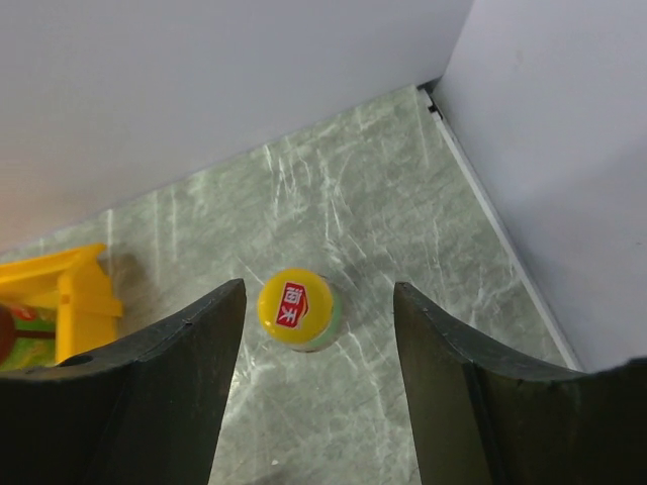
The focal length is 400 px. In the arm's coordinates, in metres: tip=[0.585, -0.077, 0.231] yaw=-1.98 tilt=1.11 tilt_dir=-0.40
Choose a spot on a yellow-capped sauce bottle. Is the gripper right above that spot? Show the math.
Yellow-capped sauce bottle: pixel (299, 308)
Where the gripper would land: (321, 296)
Gap right in the image ≈ -0.008 m
Gap up in the image ≈ -0.006 m
Image right, in the arm's axes = (cos(yaw), sin(yaw)) = (cos(-1.98), sin(-1.98)) = (-0.398, -0.917)
Image up, in the arm's axes = (-sin(yaw), cos(yaw)) = (0.917, -0.398)
Move = gap right × image right + gap up × image up = -0.008 × (-0.398, -0.917) + (-0.006) × (0.917, -0.398) = (-0.002, 0.010) m
New position = tip + move = (0.585, -0.077) + (-0.002, 0.010) = (0.583, -0.067) m
Length of the move = √((-0.002)² + 0.010²) = 0.010 m
Lined up (within 0.02 m)? 0.010 < 0.02, so yes
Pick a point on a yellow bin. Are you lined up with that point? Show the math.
Yellow bin: pixel (66, 282)
Where the gripper would land: (321, 296)
Gap right in the image ≈ -0.193 m
Gap up in the image ≈ 0.020 m
Image right, in the arm's axes = (cos(yaw), sin(yaw)) = (cos(-1.98), sin(-1.98)) = (-0.398, -0.917)
Image up, in the arm's axes = (-sin(yaw), cos(yaw)) = (0.917, -0.398)
Move = gap right × image right + gap up × image up = -0.193 × (-0.398, -0.917) + 0.020 × (0.917, -0.398) = (0.095, 0.169) m
New position = tip + move = (0.585, -0.077) + (0.095, 0.169) = (0.680, 0.092) m
Length of the move = √(0.095² + 0.169²) = 0.194 m
Lined up (within 0.02 m)? 0.194 ≥ 0.02, so no
